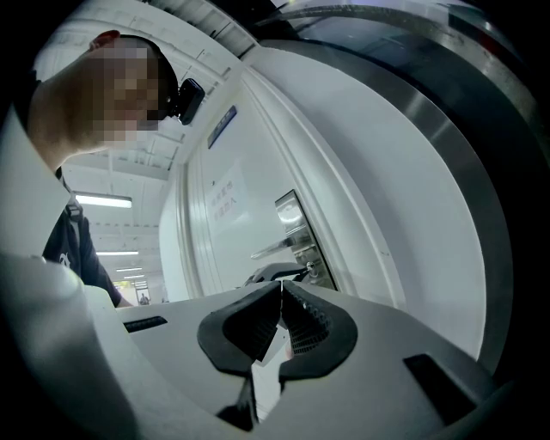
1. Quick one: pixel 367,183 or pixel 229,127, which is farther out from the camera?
Pixel 229,127.
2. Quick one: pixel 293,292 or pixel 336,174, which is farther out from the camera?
Pixel 336,174.
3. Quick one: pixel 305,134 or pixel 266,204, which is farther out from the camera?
Pixel 266,204.
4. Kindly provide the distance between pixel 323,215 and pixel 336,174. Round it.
8 centimetres.
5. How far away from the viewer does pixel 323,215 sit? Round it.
25 centimetres.
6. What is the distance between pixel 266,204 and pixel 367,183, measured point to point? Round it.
27 centimetres.
